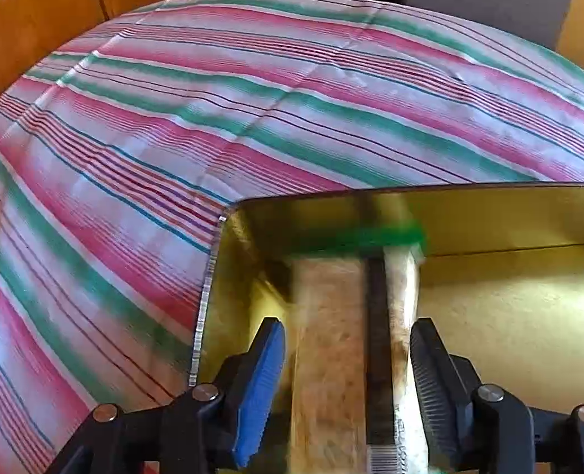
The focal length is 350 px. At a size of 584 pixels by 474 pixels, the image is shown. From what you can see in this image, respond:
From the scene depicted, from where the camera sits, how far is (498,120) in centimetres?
20.2

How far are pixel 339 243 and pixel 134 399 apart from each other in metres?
0.124

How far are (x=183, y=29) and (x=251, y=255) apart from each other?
33.6 centimetres

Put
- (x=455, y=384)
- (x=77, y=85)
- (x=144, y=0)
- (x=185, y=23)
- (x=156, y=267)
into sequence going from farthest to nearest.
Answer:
1. (x=144, y=0)
2. (x=185, y=23)
3. (x=77, y=85)
4. (x=156, y=267)
5. (x=455, y=384)

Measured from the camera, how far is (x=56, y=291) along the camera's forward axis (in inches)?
7.09

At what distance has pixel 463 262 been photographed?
154mm

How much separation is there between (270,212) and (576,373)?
0.160 meters

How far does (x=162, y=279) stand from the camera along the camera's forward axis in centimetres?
17.5

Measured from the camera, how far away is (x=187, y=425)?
6.5cm

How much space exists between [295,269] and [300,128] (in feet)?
0.362

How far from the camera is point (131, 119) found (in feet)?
0.840

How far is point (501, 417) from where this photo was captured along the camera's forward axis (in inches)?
2.21

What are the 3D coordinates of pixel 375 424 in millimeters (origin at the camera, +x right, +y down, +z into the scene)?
(25, 62, 100)

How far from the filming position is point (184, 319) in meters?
0.161

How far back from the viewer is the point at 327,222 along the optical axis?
5.31 inches

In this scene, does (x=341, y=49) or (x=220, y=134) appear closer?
(x=220, y=134)

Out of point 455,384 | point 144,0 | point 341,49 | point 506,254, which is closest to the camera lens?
point 455,384

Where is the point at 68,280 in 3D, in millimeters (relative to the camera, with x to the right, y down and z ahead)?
(-141, 27, 183)

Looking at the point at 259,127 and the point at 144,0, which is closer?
the point at 259,127

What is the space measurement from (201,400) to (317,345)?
0.057m

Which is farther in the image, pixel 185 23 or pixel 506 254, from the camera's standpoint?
pixel 185 23

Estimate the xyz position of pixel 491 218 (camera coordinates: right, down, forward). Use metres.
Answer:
(0.085, -0.008, 0.131)

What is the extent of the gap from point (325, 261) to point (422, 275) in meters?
0.050
